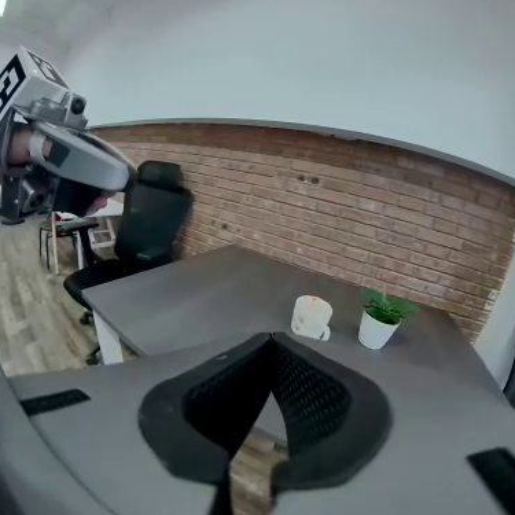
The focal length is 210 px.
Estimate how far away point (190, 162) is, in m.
1.252
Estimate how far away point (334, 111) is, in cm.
79.3
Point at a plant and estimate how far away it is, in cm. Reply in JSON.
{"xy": [385, 308], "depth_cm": 50.6}
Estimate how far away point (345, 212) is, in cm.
95.3
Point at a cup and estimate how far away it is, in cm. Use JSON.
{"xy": [312, 312], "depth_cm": 51.6}
